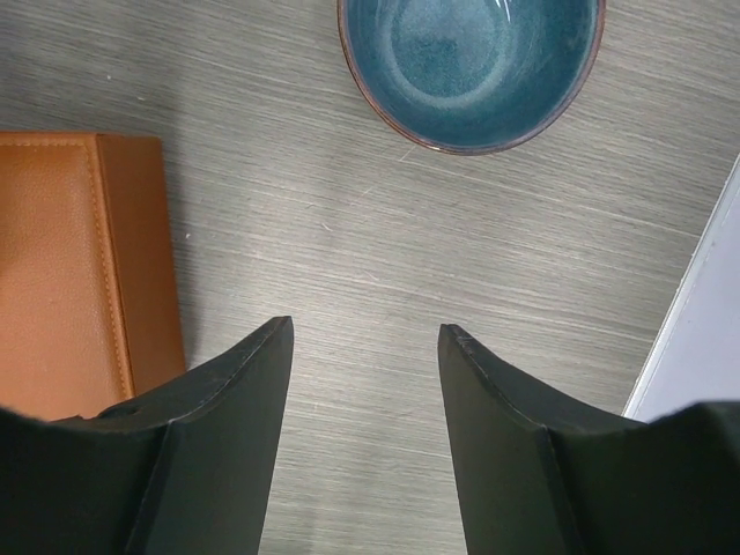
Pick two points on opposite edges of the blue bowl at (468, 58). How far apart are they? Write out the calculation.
Actual size ~ 12.6 cm
Edge pixels: (353, 78), (586, 78)
Size in the image = 586 - 353 = 233 px
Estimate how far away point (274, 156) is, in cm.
30.3
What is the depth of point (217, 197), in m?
0.306
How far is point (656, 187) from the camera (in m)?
0.332
